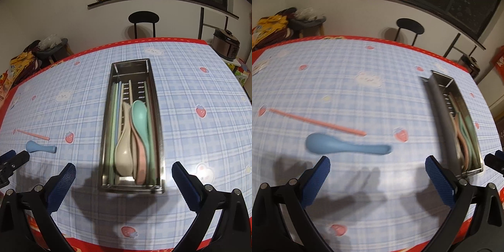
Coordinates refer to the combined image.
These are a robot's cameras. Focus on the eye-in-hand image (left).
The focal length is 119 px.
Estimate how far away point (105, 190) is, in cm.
15.5
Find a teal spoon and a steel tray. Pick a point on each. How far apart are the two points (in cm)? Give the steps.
Teal spoon: pixel (139, 116), depth: about 21.3 cm
Steel tray: pixel (159, 135), depth: about 17.4 cm
Difference in the image plane: about 4.2 cm
Depth difference = 21.3 - 17.4 = 3.9 cm
Total distance = sqrt(difference in the image plane^2 + depth difference^2) = sqrt(4.2^2 + 3.9^2) = 5.7 cm
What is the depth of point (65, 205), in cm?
19.1
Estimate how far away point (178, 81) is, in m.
0.256
